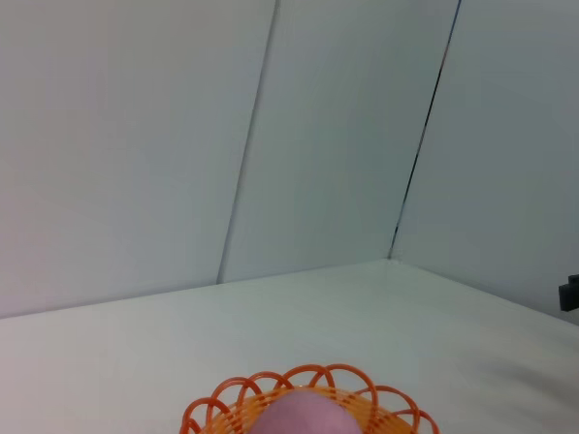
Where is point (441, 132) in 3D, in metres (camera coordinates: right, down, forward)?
(0.238, -0.133, 0.929)

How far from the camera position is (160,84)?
0.52 meters

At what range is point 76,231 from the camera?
49.8 centimetres

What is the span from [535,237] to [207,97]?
1.791ft

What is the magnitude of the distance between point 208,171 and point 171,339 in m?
0.18

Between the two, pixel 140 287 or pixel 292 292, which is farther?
pixel 292 292

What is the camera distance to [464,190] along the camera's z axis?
0.91m

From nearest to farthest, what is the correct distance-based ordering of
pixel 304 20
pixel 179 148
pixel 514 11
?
pixel 179 148, pixel 304 20, pixel 514 11

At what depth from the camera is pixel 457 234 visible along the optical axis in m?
0.92

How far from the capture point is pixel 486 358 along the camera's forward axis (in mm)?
610

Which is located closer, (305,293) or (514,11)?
(305,293)

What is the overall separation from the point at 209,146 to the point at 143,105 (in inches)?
3.62

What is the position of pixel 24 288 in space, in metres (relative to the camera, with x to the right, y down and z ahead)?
(-0.212, 0.057, 0.476)

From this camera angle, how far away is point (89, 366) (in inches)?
16.50

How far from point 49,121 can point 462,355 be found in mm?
443

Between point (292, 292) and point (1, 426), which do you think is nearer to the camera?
point (1, 426)

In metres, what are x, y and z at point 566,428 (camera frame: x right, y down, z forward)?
(0.228, 0.174, 0.490)

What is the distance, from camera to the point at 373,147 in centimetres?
83.6

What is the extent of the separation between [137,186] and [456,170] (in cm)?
55.4

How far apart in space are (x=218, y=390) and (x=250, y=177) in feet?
1.14

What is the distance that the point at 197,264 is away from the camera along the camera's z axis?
2.047 feet

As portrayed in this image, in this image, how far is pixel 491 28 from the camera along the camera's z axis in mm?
885

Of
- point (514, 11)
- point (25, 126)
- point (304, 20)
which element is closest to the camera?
point (25, 126)
